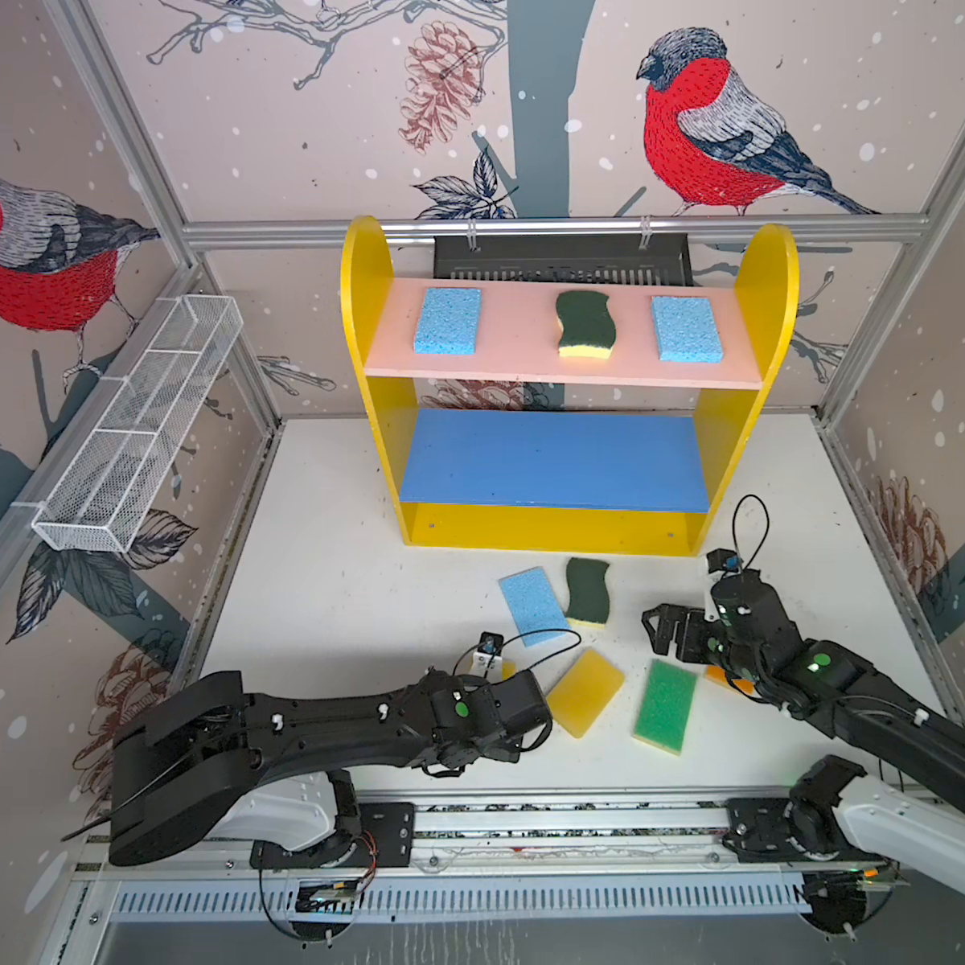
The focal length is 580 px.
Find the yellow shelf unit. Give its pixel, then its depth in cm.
(586, 478), 95.0 cm
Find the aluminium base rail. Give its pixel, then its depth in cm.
(431, 831), 76.2 cm
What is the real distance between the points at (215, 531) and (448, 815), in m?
0.68
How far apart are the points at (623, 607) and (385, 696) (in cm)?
49.8
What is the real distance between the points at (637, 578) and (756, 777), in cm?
32.7
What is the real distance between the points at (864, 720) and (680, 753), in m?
0.33
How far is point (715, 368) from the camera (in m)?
0.72
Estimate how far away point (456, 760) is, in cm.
58.8
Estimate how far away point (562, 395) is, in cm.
125.3
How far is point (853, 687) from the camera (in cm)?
56.2
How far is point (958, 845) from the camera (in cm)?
52.6
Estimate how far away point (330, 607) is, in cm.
96.4
